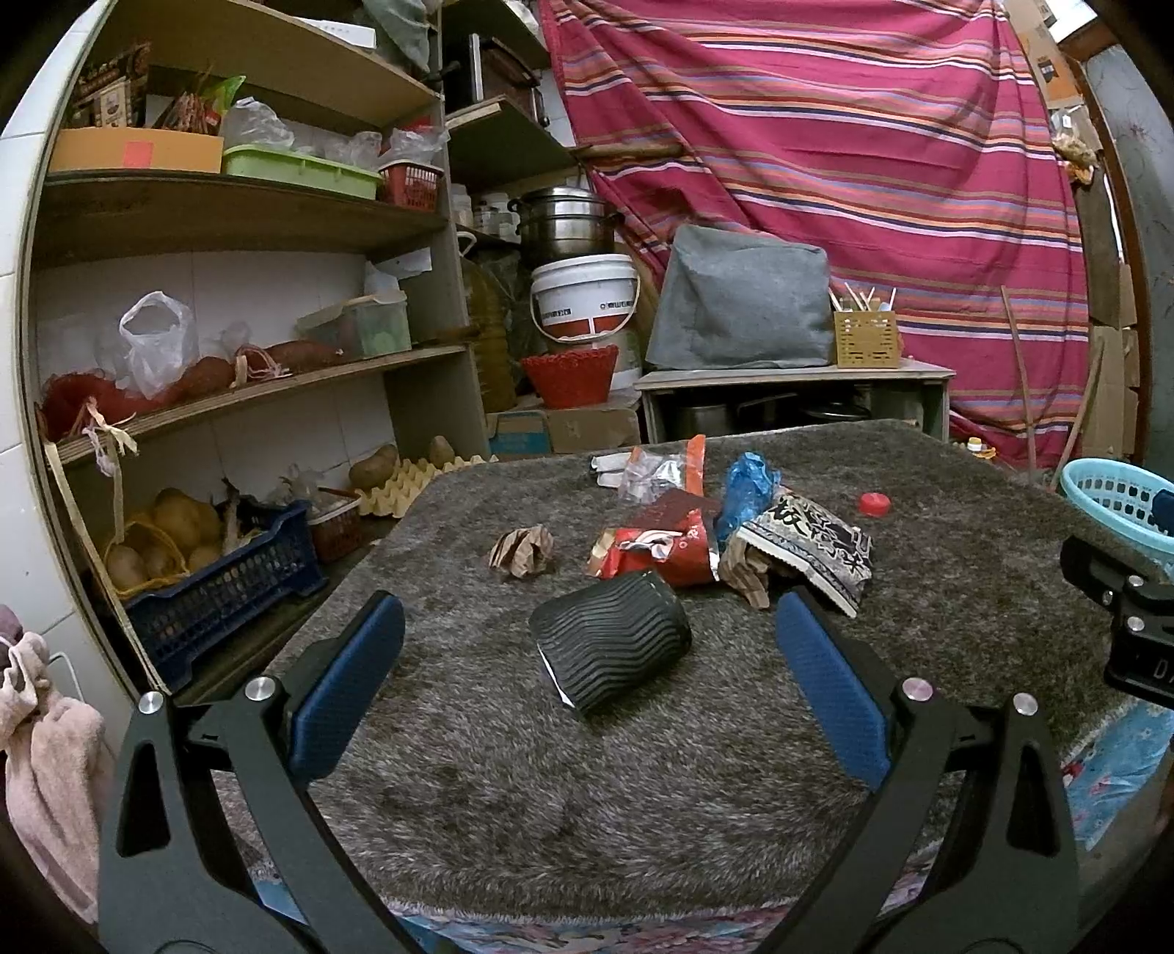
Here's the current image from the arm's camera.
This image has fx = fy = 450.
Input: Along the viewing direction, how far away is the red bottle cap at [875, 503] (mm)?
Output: Estimated at 352 millimeters.
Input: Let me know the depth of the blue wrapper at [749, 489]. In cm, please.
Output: About 36 centimeters from the camera.
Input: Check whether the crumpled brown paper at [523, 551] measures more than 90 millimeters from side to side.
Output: no
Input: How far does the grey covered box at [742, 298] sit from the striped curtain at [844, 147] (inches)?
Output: The distance is about 28 inches.
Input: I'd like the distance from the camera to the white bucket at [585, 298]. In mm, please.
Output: Estimated at 1138 millimeters.
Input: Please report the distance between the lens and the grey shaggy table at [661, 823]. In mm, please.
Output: Close to 140 millimeters.
